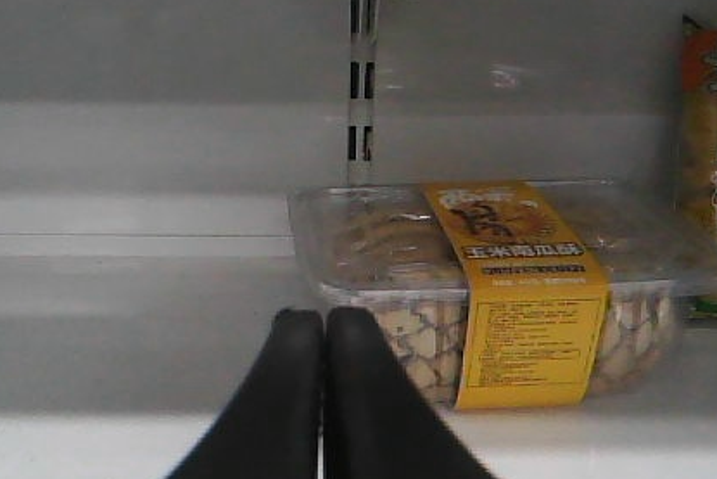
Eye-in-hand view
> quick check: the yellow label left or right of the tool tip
right
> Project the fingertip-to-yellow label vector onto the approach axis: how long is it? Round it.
11 in
